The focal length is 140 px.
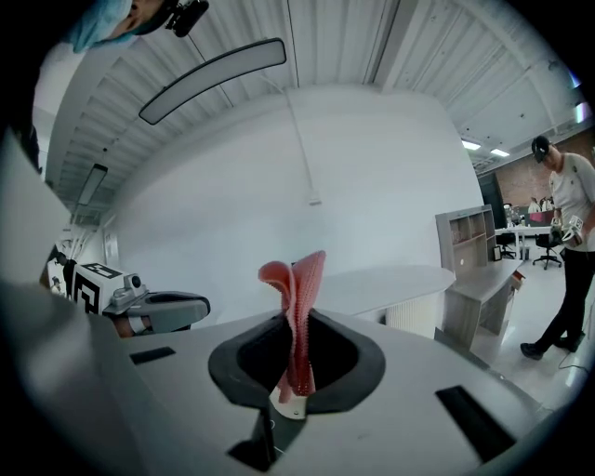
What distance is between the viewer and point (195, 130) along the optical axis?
1154mm

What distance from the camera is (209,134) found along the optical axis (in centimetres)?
113.6

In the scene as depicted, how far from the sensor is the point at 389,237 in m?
0.981

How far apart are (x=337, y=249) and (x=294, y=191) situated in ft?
1.789

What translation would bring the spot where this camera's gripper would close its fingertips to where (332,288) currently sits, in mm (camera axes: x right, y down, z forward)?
(190, 230, 644)

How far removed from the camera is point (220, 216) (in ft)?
3.602

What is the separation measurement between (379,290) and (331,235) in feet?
1.728

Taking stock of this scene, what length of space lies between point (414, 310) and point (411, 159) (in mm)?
1255

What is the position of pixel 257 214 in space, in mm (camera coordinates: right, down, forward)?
(-327, -189, 1070)

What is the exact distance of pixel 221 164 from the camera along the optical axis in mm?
1112

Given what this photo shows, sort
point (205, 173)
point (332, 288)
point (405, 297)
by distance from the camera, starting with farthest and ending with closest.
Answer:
point (205, 173) → point (332, 288) → point (405, 297)

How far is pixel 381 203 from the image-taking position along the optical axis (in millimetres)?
994

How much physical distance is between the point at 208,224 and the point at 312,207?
90.8cm

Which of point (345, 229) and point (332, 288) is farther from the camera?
point (345, 229)

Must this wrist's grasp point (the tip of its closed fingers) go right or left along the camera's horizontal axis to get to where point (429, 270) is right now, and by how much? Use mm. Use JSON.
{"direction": "right", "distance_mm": 762}

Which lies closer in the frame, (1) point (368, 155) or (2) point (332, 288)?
(2) point (332, 288)

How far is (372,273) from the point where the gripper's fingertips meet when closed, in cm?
89.7

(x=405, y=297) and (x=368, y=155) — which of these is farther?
(x=368, y=155)

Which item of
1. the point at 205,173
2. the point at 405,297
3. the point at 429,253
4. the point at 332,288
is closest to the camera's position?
the point at 405,297

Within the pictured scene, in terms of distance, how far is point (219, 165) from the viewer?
111.3cm

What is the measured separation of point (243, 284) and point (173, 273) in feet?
2.773

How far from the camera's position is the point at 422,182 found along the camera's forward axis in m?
0.965

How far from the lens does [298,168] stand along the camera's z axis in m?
1.054

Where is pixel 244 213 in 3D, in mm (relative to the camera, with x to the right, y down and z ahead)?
(-449, -201, 1080)

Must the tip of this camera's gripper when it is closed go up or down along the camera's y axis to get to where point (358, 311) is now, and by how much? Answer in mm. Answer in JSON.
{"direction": "down", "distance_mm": 222}

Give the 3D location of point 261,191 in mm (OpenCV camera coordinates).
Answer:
(-304, -371, 1073)

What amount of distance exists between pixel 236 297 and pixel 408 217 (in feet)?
5.145
